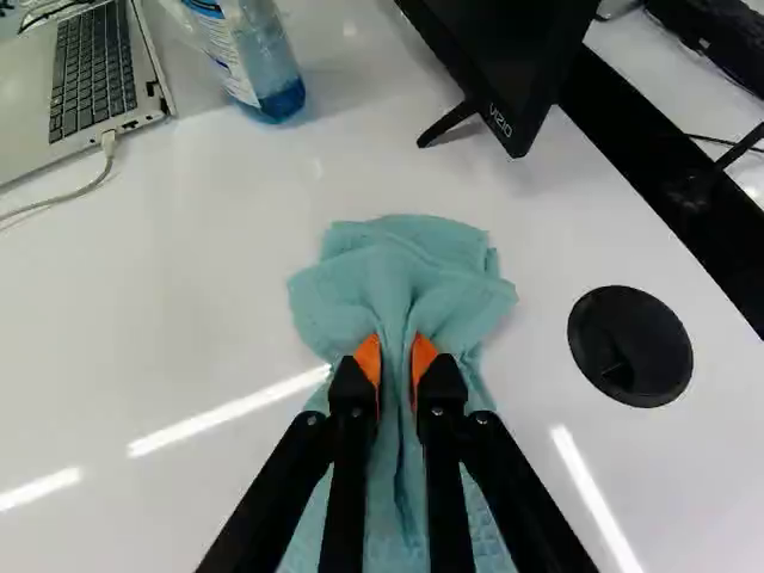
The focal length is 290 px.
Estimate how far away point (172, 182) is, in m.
0.273
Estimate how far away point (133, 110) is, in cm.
29.4
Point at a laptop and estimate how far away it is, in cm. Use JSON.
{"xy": [80, 76], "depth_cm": 31.8}
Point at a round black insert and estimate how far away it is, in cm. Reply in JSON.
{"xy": [629, 345], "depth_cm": 20.4}
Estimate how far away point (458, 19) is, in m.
0.219
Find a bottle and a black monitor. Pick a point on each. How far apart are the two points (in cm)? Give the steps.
Bottle: at (247, 47), depth ~ 23.1 cm
Black monitor: at (507, 50), depth ~ 18.4 cm
Difference across the image ~ 20.1 cm
Depth difference = 23.1 - 18.4 = 4.7 cm
Straight-line distance = sqrt(difference across the image**2 + depth difference**2) = sqrt(20.1**2 + 4.7**2) = 20.6 cm
